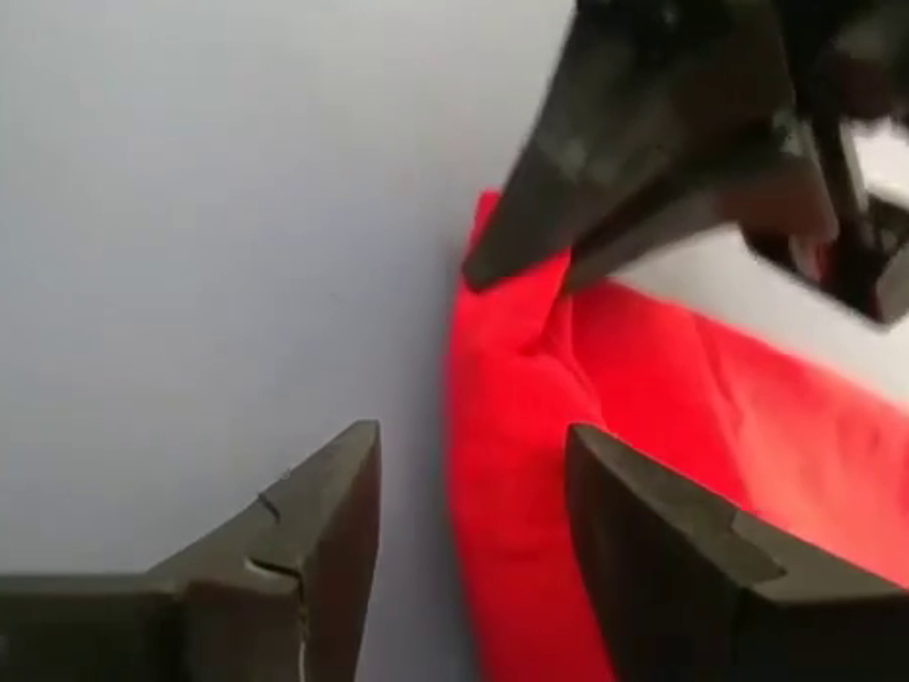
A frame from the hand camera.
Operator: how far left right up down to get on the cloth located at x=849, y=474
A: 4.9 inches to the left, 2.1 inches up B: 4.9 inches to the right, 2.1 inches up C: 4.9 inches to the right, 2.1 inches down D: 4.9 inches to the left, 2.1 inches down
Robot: C
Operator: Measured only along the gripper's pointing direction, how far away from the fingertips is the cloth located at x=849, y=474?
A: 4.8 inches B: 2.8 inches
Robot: B
